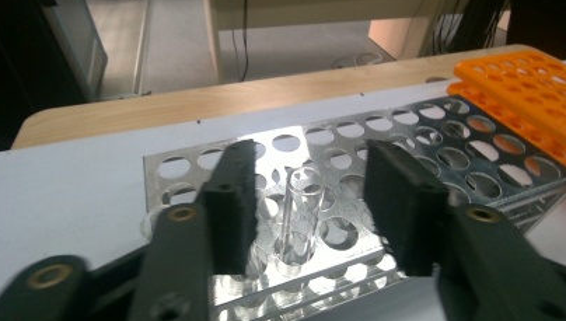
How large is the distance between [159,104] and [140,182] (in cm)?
15.4

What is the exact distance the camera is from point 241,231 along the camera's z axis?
79 millimetres

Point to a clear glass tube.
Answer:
(300,215)

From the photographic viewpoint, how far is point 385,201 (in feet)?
0.297

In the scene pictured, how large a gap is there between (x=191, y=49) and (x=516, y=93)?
78.46 inches

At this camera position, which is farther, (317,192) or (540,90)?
(540,90)

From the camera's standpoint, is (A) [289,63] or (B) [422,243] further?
(A) [289,63]

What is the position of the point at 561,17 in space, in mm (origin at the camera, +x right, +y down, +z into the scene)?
(929, -478, 1022)

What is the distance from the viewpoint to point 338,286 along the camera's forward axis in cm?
16.2

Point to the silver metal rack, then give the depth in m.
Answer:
(404, 132), 0.206 m

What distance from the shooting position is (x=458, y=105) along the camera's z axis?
0.233 meters

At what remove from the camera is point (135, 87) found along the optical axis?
1631mm

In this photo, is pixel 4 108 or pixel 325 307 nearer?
pixel 325 307

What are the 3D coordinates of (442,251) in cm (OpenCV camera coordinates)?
(3.9, 2.2, 7.4)

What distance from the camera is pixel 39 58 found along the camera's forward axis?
3.455ft

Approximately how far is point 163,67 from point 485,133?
188.1cm

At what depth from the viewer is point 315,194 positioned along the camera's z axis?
0.166 meters

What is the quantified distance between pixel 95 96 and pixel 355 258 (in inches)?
65.95

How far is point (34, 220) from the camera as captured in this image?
0.235 metres
